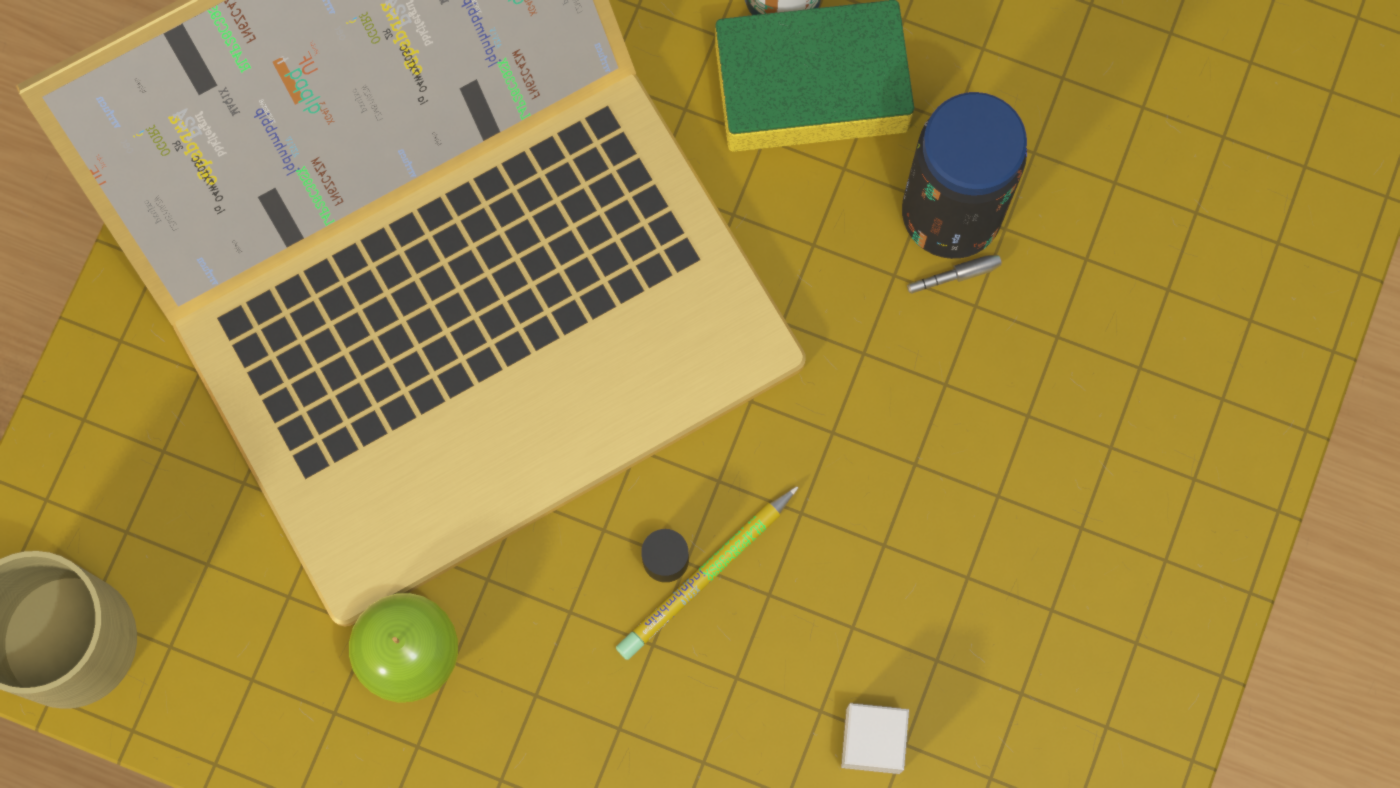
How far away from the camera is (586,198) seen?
138.1cm

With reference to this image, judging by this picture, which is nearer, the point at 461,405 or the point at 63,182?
the point at 461,405

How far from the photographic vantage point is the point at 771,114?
1.367m

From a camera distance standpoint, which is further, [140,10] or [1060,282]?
[140,10]

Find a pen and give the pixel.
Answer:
[703, 576]

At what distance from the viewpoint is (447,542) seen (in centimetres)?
133.5

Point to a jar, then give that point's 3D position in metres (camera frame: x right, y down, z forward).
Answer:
(964, 175), at (0.143, -0.118, 1.259)

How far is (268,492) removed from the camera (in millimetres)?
1342

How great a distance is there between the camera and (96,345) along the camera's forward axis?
137.5cm

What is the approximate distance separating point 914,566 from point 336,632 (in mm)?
334

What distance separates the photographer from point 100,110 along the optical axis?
1249mm

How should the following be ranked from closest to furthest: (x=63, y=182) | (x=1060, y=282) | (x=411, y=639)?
1. (x=411, y=639)
2. (x=1060, y=282)
3. (x=63, y=182)

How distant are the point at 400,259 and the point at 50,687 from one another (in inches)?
12.50

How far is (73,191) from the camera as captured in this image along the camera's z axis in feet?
6.817

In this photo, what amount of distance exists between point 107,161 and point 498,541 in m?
0.305

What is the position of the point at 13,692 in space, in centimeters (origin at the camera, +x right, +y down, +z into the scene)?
(-36.7, 16.0, 124.7)

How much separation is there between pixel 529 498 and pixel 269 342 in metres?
0.179

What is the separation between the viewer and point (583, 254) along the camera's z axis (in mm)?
1374

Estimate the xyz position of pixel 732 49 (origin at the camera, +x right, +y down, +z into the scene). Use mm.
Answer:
(19, -203, 1376)
